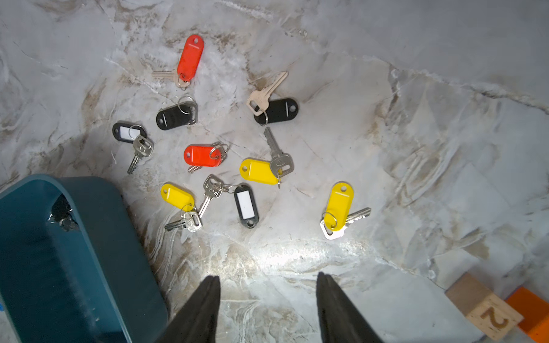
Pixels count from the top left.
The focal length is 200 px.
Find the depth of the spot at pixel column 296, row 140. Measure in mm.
221 millimeters.
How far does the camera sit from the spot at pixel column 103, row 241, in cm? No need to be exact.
21 centimeters.
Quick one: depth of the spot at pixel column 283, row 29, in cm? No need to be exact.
21 centimeters.
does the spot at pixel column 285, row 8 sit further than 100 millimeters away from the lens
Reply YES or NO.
YES.
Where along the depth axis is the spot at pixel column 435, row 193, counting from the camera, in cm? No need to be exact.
20 centimeters.
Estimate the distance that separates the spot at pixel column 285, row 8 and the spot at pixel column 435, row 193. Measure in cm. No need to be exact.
23 centimeters.
